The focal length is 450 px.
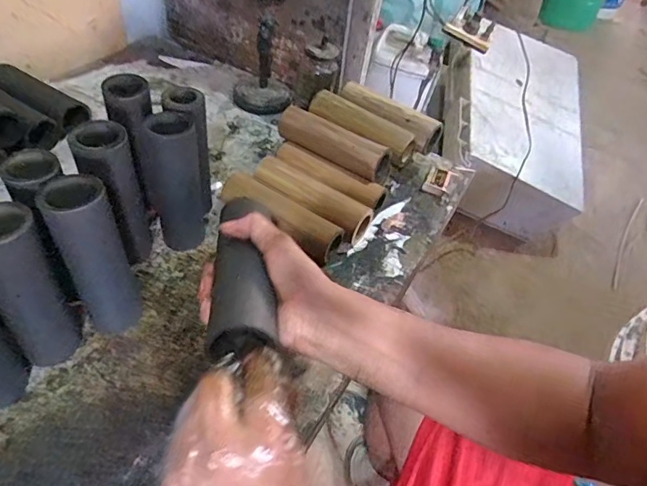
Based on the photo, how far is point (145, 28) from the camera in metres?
0.919

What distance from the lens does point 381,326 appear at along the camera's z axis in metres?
0.343

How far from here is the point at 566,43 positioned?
6.620ft

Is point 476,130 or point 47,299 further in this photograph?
point 476,130

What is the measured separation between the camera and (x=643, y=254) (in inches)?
47.85

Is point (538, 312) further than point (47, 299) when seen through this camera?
Yes

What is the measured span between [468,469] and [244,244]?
0.350 metres

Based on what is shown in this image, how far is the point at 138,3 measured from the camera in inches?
35.05

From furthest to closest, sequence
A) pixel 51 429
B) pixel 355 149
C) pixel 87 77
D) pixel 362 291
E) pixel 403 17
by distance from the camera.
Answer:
pixel 403 17 → pixel 87 77 → pixel 355 149 → pixel 362 291 → pixel 51 429

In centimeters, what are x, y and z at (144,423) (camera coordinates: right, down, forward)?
(-17.4, 17.6, 43.4)

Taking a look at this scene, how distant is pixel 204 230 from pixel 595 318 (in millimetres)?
1017

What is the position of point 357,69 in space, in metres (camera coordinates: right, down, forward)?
(0.062, -0.315, 0.808)

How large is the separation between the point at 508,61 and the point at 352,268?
89.4 cm

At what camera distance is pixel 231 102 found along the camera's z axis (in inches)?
32.64

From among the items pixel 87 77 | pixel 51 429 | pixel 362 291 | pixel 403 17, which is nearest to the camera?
pixel 51 429

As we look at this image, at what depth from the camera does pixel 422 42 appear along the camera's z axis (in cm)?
104.7

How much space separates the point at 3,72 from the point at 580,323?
133.3cm

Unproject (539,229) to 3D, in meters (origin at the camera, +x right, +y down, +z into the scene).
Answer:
(0.560, -0.035, 1.172)

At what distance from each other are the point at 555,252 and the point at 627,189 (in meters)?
0.296

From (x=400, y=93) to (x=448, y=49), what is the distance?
0.249 meters

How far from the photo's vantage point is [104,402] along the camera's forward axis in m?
0.446

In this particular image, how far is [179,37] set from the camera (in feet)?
3.082
